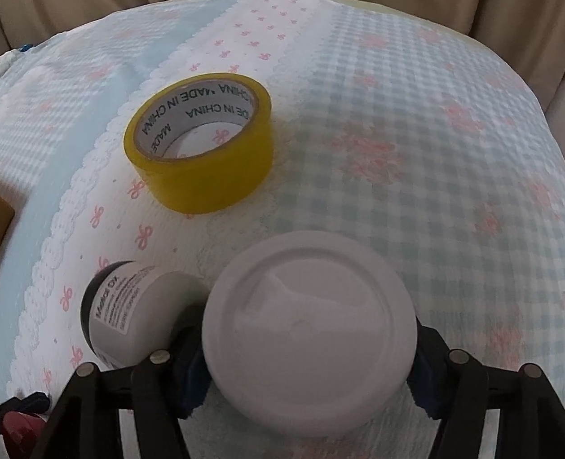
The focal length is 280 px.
distance from camera to the point at (292,219):
15.1 cm
camera depth of the point at (310,252):
9.2 cm
the point at (448,207) camera depth:
15.1 cm
depth order the point at (178,375) vs the point at (174,295) - farther:
the point at (174,295)
